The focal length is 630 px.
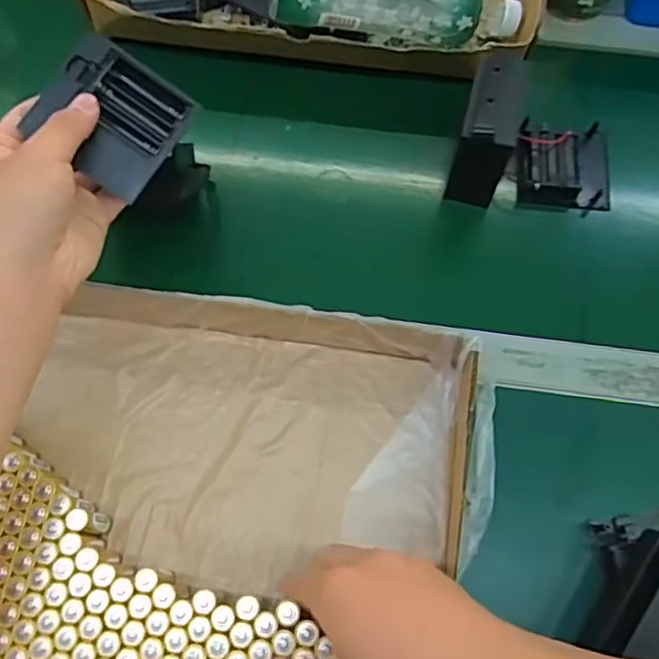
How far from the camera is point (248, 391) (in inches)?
18.00

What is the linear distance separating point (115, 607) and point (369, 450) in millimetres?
188

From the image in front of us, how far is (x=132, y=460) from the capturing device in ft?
1.449

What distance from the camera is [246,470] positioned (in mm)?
438

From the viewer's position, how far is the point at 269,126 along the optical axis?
0.659 meters

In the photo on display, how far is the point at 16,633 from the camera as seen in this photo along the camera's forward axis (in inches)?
14.15

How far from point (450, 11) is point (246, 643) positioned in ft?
1.654

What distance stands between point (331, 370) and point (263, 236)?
19.5cm

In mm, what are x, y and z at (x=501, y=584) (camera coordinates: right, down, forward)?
(115, 171, 423)

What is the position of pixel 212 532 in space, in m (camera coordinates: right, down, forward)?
(-0.078, 0.136, 0.424)

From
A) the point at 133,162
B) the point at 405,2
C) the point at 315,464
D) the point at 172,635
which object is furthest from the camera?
the point at 405,2

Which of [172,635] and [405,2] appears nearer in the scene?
[172,635]

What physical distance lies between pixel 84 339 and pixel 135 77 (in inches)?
7.55

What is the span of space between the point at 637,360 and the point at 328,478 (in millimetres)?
250

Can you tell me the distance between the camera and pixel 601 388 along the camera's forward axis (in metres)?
0.468

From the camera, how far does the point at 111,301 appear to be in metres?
0.441

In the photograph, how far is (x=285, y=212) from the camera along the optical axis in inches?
22.88

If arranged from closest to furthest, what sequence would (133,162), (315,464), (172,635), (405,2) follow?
(172,635), (133,162), (315,464), (405,2)

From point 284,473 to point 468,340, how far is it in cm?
15.5

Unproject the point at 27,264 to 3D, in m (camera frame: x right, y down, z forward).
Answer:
(-0.162, -0.035, 0.339)

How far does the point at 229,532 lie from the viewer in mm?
423

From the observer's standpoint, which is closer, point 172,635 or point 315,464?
point 172,635

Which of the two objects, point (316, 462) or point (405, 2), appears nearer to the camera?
point (316, 462)
